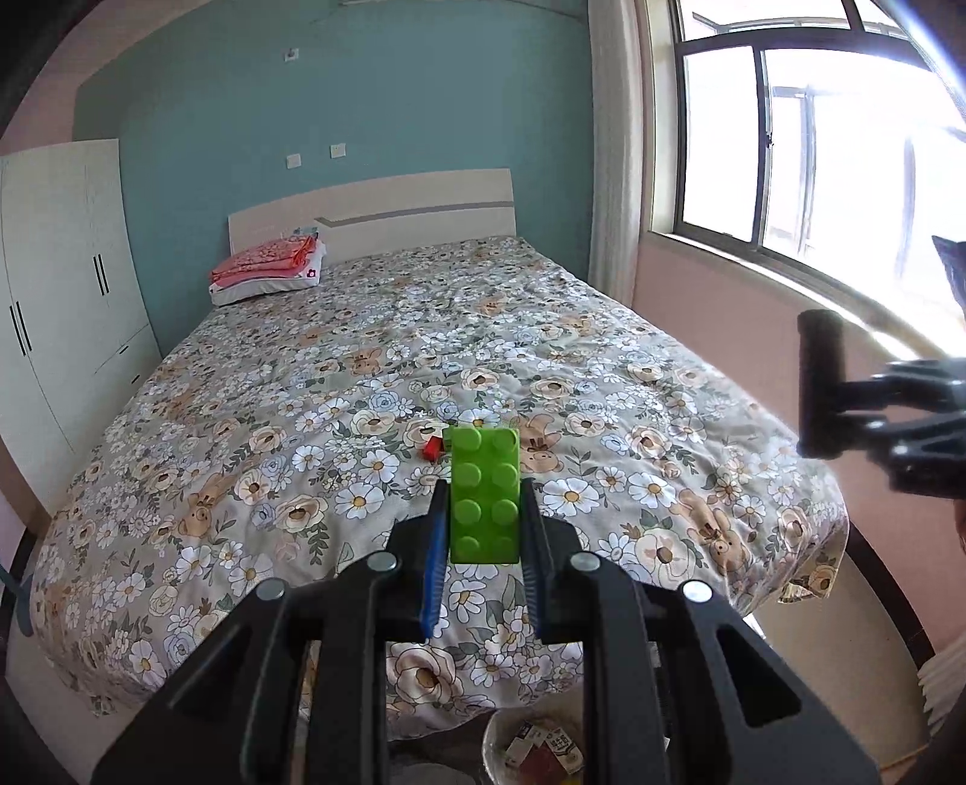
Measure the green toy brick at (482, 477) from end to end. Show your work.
Actual span: about 4.2 cm
Edge pixels: (482, 427), (482, 564)
Apparent span = 564 - 427 = 137 px
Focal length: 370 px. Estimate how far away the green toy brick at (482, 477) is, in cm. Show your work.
Distance from the camera = focal length * actual span / apparent span = 370 * 4.2 / 137 = 11.3 cm
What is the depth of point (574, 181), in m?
2.11
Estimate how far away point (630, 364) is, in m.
0.85
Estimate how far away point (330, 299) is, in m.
1.45
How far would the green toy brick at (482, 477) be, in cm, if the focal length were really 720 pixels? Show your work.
Distance from the camera = focal length * actual span / apparent span = 720 * 4.2 / 137 = 22.1 cm
